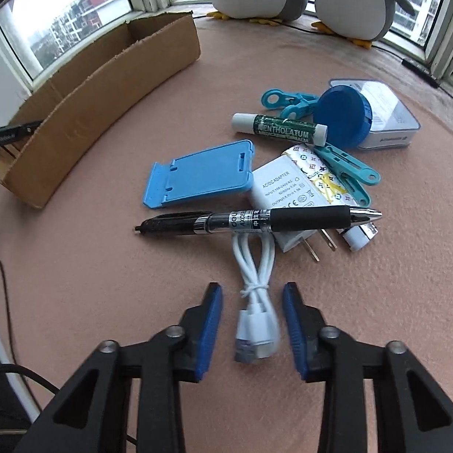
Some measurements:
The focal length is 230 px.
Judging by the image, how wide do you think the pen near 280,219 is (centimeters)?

I'd say 1.1 centimeters.

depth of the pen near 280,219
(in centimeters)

Somewhere near 10.7 centimeters.

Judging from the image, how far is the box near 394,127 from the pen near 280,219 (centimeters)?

Close to 12.7 centimeters.

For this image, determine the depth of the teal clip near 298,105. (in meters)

That's 0.156 meters.

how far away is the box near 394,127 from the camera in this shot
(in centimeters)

13.7 centimeters or so.

